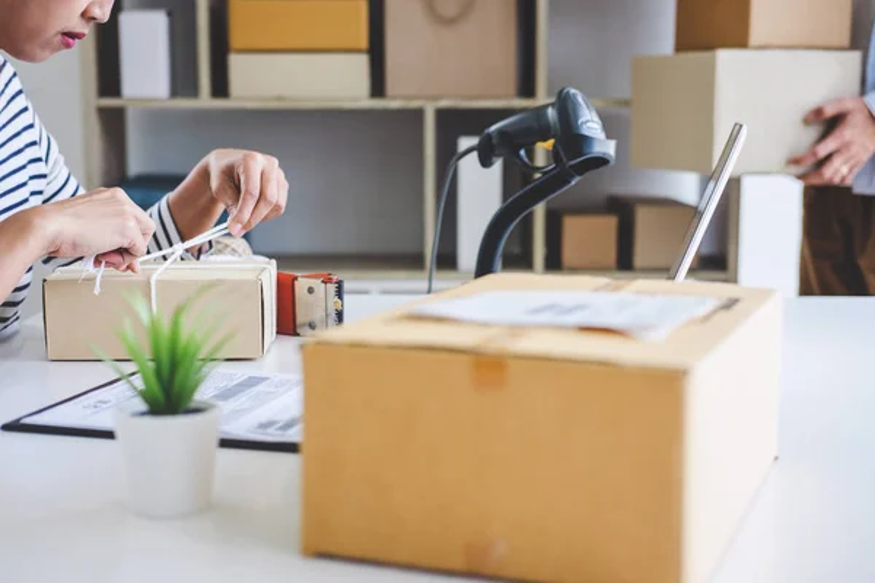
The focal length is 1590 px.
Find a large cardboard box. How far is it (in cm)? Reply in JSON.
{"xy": [171, 287], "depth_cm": 182.8}
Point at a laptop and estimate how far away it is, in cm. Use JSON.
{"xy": [709, 203], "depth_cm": 167.2}
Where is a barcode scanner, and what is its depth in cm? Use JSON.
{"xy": [553, 177], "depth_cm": 187.2}
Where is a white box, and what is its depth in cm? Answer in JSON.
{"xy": [729, 96], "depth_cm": 305.7}
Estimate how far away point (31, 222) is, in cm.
183.5
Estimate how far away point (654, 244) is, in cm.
352.1
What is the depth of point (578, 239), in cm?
354.7
